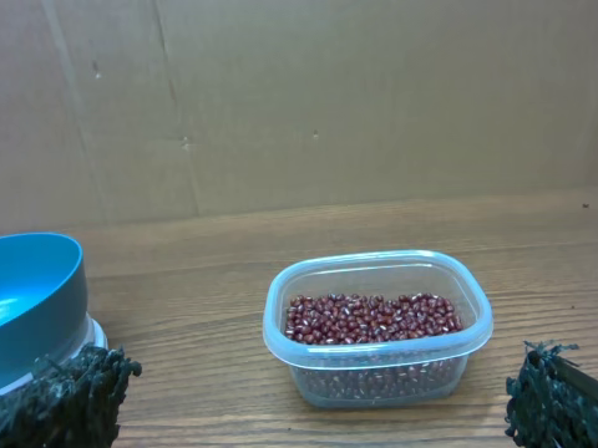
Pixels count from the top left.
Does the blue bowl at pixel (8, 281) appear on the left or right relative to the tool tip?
From what I can see, left.
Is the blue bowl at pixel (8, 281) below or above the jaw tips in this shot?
In the shot, the blue bowl at pixel (8, 281) is above the jaw tips.
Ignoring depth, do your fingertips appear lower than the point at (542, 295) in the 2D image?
Yes.
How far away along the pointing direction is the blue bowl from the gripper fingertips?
23.9 cm forward.
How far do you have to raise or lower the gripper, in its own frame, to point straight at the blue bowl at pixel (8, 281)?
It's 13.3 cm down in the gripper's frame.
